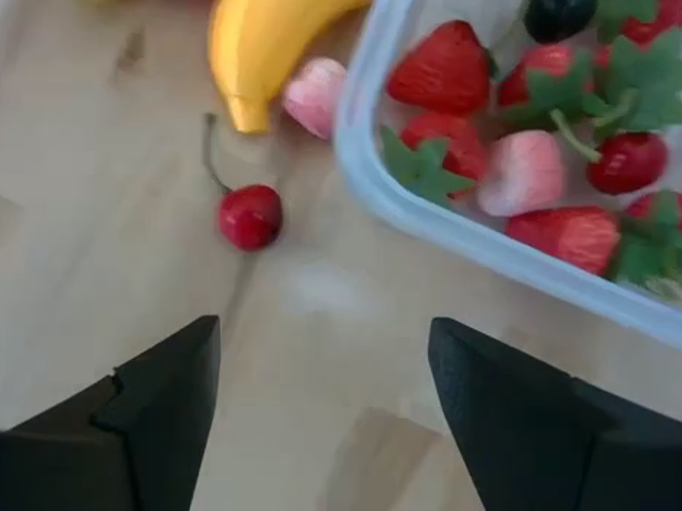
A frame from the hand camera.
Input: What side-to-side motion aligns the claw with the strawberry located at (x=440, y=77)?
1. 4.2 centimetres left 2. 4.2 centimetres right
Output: 2
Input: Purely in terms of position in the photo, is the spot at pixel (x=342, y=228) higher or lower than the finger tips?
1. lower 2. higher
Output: 2
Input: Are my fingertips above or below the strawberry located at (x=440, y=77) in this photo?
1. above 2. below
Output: 2
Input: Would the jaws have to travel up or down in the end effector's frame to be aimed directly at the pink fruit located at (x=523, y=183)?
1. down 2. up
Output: 2
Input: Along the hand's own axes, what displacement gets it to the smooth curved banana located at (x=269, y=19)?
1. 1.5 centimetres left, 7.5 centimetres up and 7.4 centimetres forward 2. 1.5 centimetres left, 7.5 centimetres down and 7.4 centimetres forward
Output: 1
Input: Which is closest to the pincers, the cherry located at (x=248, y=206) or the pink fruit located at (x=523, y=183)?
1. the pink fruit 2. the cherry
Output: 2
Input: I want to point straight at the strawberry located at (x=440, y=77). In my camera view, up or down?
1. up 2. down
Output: 1
